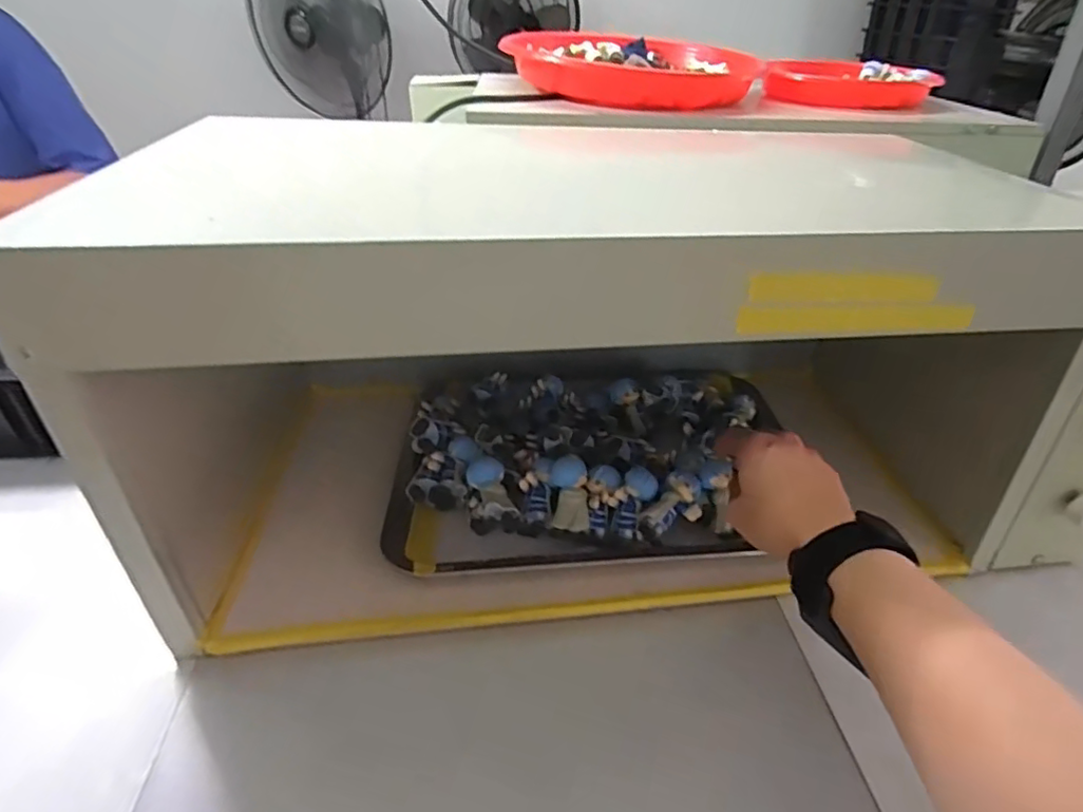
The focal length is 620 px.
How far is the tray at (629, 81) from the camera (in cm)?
70.6
